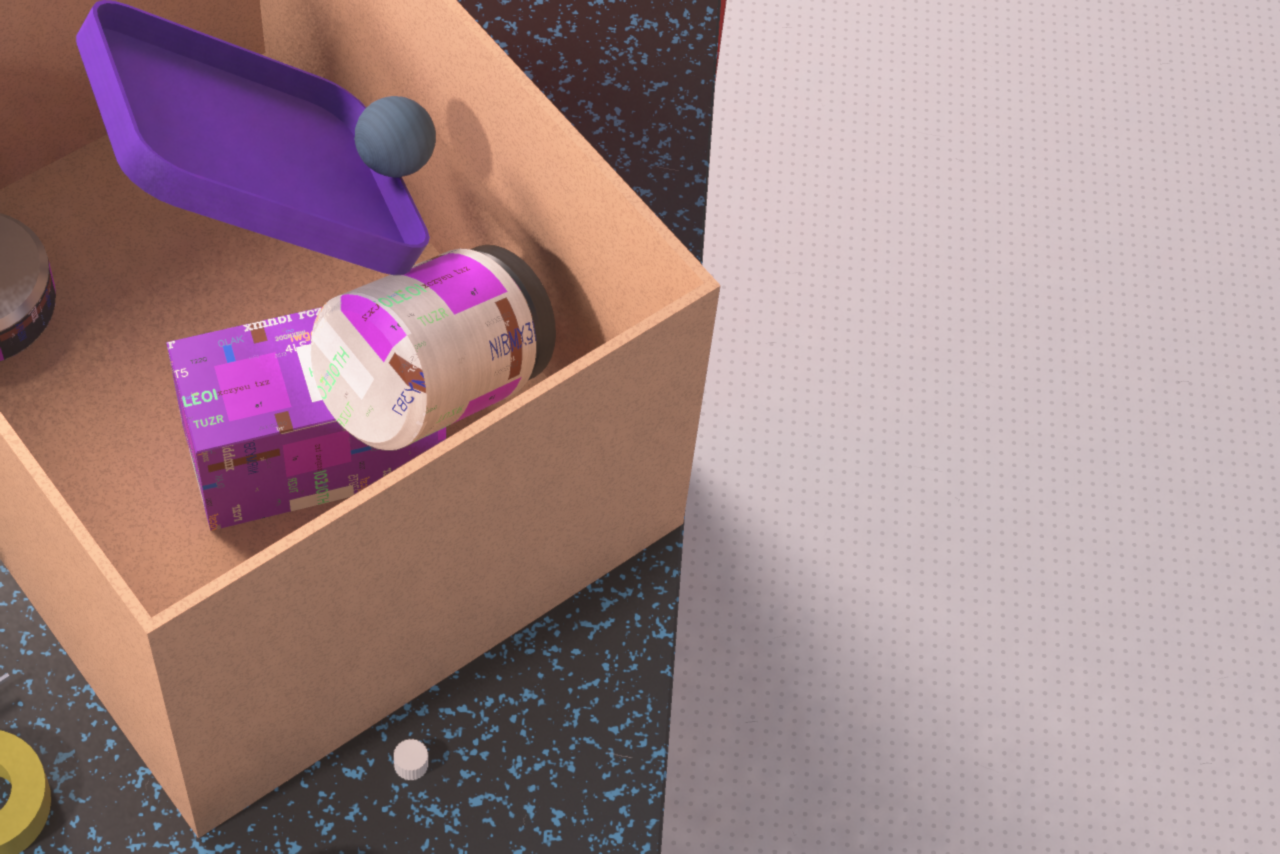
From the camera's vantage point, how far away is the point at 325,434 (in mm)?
1199

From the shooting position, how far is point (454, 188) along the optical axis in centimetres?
127.5

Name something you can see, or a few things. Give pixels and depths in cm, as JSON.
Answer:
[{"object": "ball", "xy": [395, 136], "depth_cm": 115.4}, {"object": "cap", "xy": [411, 759], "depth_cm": 117.4}]

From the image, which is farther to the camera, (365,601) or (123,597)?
(365,601)

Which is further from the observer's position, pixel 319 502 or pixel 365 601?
pixel 319 502

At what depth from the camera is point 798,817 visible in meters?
1.992

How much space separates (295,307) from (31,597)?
0.223 m

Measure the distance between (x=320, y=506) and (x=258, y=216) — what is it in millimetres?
219

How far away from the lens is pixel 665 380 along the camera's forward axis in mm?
1118

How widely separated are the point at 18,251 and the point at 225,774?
33.5cm

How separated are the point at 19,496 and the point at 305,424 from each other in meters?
0.168

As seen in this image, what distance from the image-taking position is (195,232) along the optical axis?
1.343 meters

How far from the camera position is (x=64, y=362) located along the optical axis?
1.292 metres

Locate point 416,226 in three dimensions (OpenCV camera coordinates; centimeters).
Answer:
(-10.8, -9.7, 115.9)

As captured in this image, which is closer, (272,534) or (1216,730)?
(272,534)

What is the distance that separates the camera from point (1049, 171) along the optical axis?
2.370 meters

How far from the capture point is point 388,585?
1086 mm

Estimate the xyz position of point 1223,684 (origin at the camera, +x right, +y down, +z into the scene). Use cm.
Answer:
(50.9, 22.5, 208.2)
